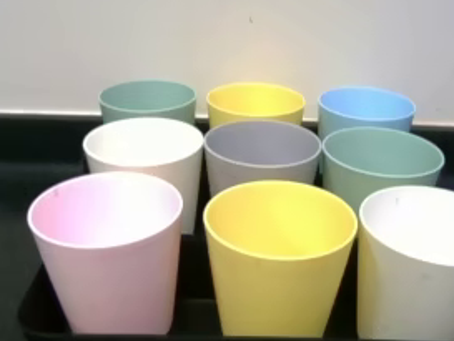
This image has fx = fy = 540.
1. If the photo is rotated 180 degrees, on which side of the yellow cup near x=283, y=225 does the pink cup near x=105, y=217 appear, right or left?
right
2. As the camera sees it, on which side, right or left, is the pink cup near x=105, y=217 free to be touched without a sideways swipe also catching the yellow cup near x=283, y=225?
left
